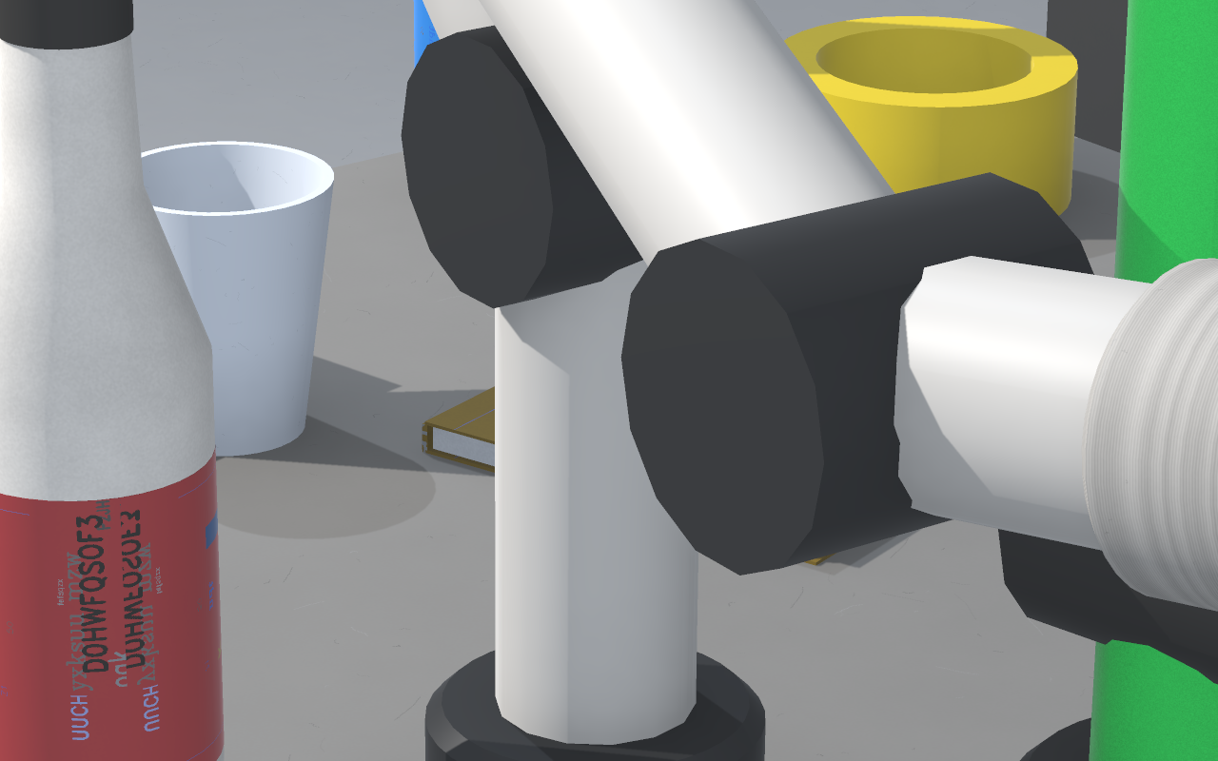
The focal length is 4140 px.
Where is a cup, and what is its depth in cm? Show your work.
Position in the image: (248, 274)
Endpoints: (229, 142), (304, 425)
Span in pixels = sqrt((304 - 229)^2 + (425 - 142)^2) = 293 px
Actual span ≈ 8.9 cm
Distance = focal length * actual span / span in pixels = 4140 * 8.9 / 293 = 125.8 cm
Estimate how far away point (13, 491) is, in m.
0.91
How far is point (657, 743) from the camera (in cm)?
98.1
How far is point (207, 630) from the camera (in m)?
0.94
